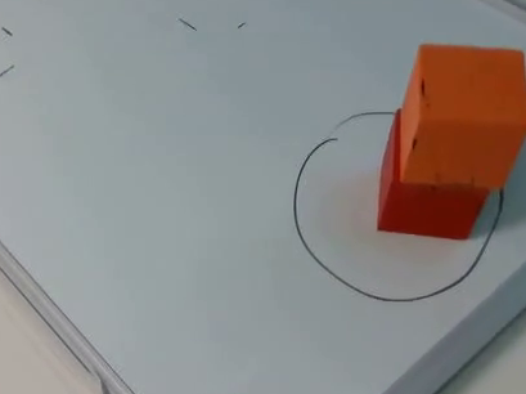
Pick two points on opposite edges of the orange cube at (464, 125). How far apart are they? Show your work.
True span ~ 6.8 cm
Edges: (461, 184), (470, 46)
Apparent span = sqrt((470 - 461)**2 + (184 - 46)**2) = 138 px
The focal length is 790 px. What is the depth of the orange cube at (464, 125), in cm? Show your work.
Distance from the camera = focal length * true span / apparent span = 790 * 6.8 / 138 = 38.9 cm
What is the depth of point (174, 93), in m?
0.53
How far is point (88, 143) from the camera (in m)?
0.51
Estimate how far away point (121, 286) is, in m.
0.45
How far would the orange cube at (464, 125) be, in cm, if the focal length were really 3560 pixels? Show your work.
Distance from the camera = focal length * true span / apparent span = 3560 * 6.8 / 138 = 175.4 cm
